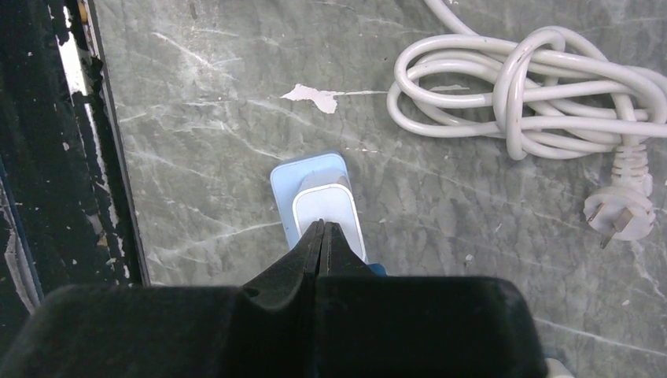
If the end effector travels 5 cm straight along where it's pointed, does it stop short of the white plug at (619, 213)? No
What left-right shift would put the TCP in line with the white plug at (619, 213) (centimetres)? right 16.9
